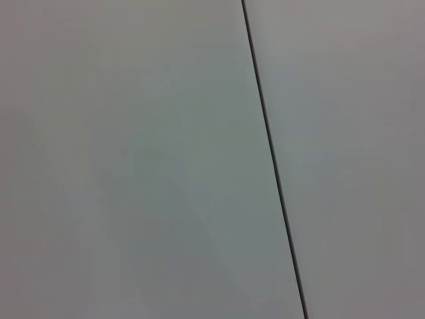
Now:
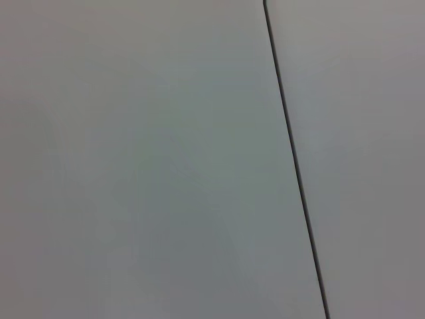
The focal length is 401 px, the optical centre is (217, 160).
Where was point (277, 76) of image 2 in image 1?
[256, 77]
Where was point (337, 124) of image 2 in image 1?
[315, 126]
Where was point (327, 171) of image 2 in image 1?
[306, 174]
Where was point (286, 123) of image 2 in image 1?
[265, 125]
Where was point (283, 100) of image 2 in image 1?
[262, 102]
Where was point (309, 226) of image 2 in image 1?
[288, 228]
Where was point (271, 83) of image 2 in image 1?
[250, 85]
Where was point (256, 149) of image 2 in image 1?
[235, 151]
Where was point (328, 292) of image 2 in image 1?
[307, 295]
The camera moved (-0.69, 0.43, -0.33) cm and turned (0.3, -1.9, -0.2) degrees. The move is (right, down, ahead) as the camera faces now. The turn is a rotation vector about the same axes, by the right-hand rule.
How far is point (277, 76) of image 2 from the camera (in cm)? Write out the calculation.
Same point in image 1: (256, 77)
Lens distortion: small
With the camera's turn undone = (256, 77) rotated by (-0.3, 1.9, 0.2) degrees = (270, 79)
Disparity in x = 270 - 277 = -7 px, too small to triangulate
Estimated depth ≈ 38.8 cm
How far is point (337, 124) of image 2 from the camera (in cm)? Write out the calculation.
Same point in image 1: (315, 126)
Lens distortion: small
With the camera's turn undone = (315, 126) rotated by (-0.3, 1.9, 0.2) degrees = (329, 128)
Disparity in x = 329 - 337 = -8 px, too small to triangulate
Estimated depth ≈ 38.6 cm
